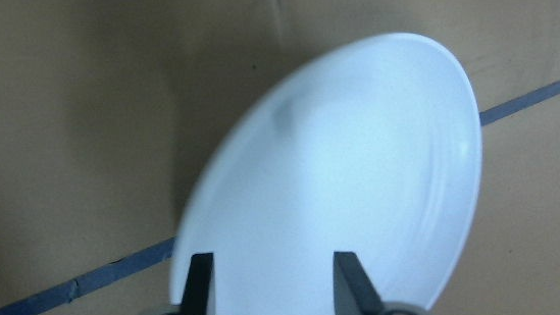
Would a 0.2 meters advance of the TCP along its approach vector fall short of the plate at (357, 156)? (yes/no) No.
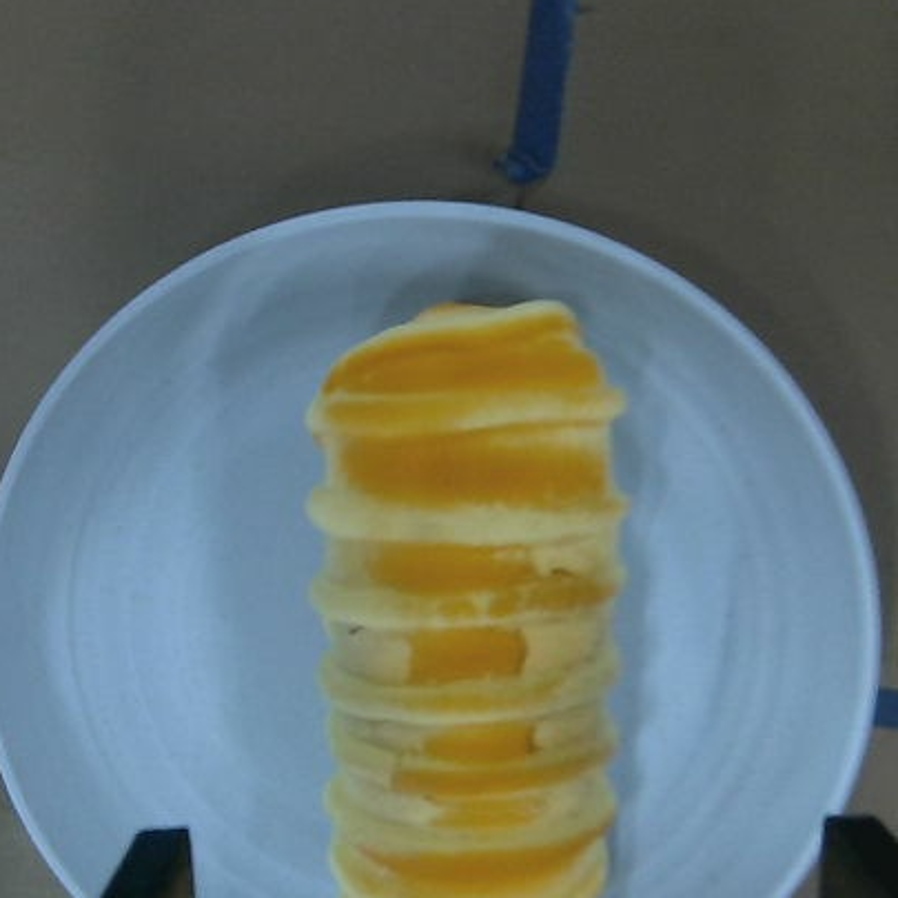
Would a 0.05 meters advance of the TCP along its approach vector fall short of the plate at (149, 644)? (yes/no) Yes.
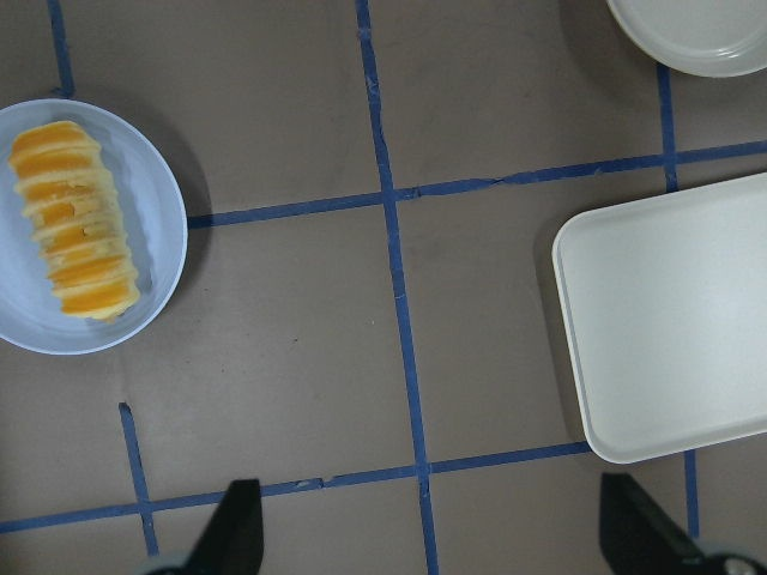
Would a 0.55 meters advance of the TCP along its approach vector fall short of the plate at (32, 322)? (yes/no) No.
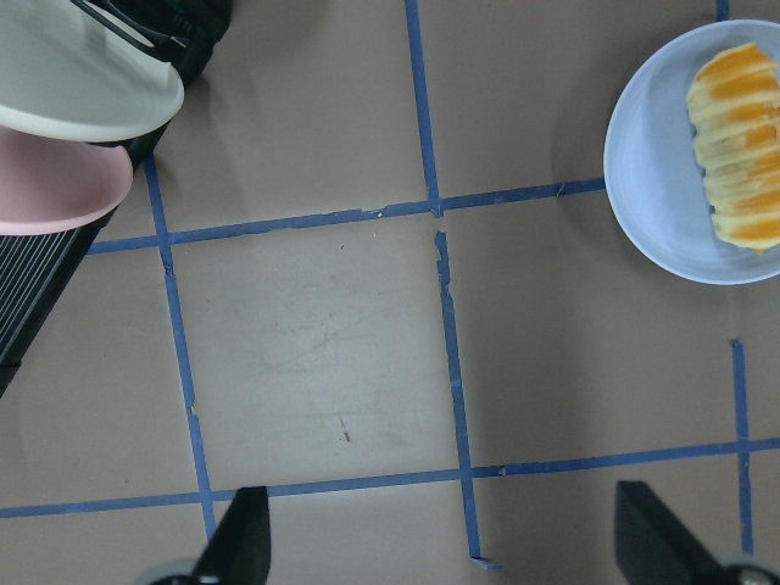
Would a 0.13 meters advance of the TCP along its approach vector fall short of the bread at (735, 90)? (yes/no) Yes.
